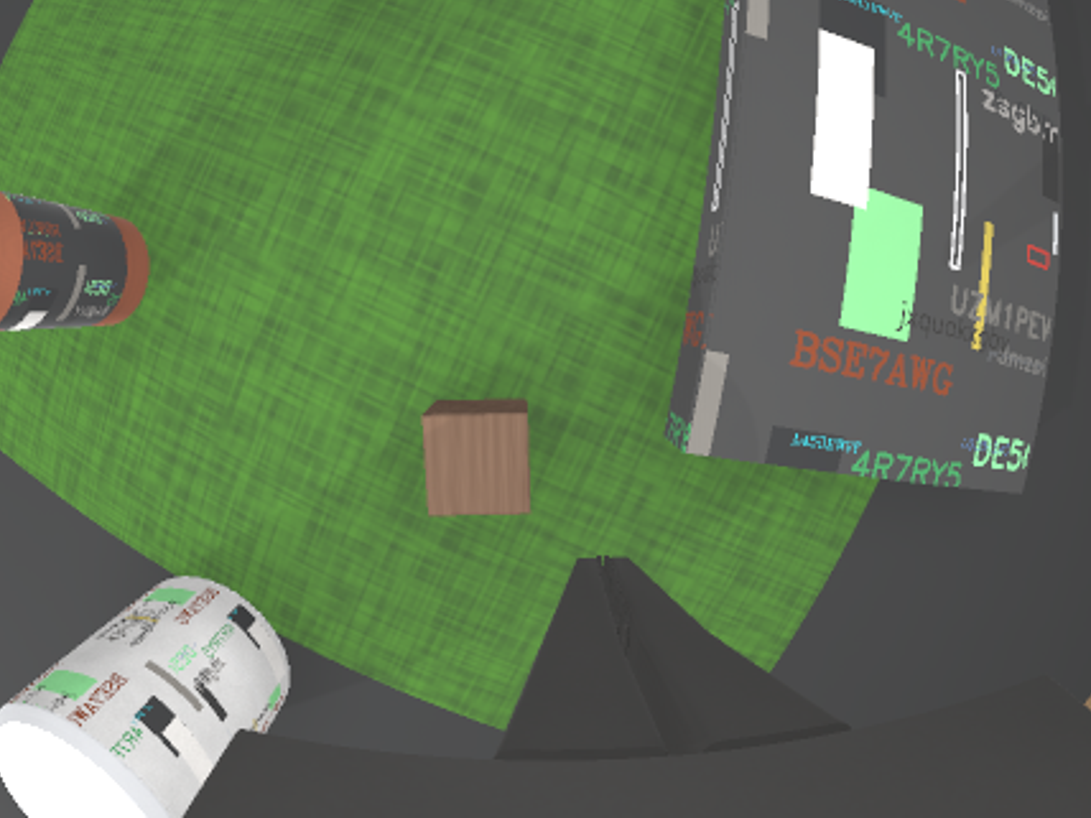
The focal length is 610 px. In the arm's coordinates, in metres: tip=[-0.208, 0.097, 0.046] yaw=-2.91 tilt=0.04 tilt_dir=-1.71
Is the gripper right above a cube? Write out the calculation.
Cube: pixel (477, 457)
Spot straight below the gripper: (569, 468)
Gap right in the image ≈ -0.030 m
Gap up in the image ≈ 0.011 m
Image right, in the arm's axes = (cos(yaw), sin(yaw)) = (cos(-2.91), sin(-2.91)) = (-0.973, -0.230)
Image up, in the arm's axes = (-sin(yaw), cos(yaw)) = (0.230, -0.973)
Move = gap right × image right + gap up × image up = -0.030 × (-0.973, -0.230) + 0.011 × (0.230, -0.973) = (0.032, -0.004) m
Goal = tip + move = (-0.208, 0.097) + (0.032, -0.004) = (-0.176, 0.093) m
Length of the move = √(0.032² + (-0.004)²) = 0.032 m
Lined up (within 0.02 m)? 0.032 ≥ 0.02, so no
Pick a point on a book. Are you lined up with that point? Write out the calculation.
Book: pixel (875, 205)
Spot straight below the gripper: (569, 468)
Gap right in the image ≈ 0.103 m
Gap up in the image ≈ 0.095 m
Image right, in the arm's axes = (cos(yaw), sin(yaw)) = (cos(-2.91), sin(-2.91)) = (-0.973, -0.230)
Image up, in the arm's axes = (-sin(yaw), cos(yaw)) = (0.230, -0.973)
Move = gap right × image right + gap up × image up = 0.103 × (-0.973, -0.230) + 0.095 × (0.230, -0.973) = (-0.078, -0.116) m
Goal = tip + move = (-0.208, 0.097) + (-0.078, -0.116) = (-0.286, -0.019) m
Length of the move = √((-0.078)² + (-0.116)²) = 0.140 m
Lined up (within 0.02 m)? 0.140 ≥ 0.02, so no
